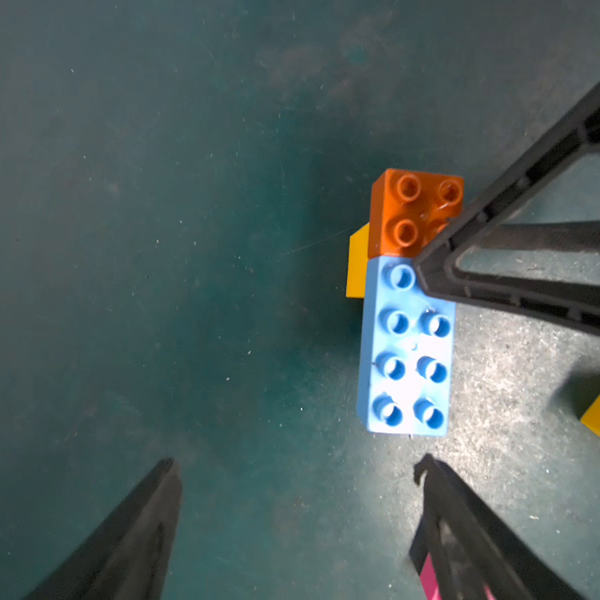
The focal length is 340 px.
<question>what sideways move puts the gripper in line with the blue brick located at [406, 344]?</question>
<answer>4.0 centimeters to the right, more or less.</answer>
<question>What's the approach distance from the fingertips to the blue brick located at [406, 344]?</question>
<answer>4.3 centimeters ahead.</answer>
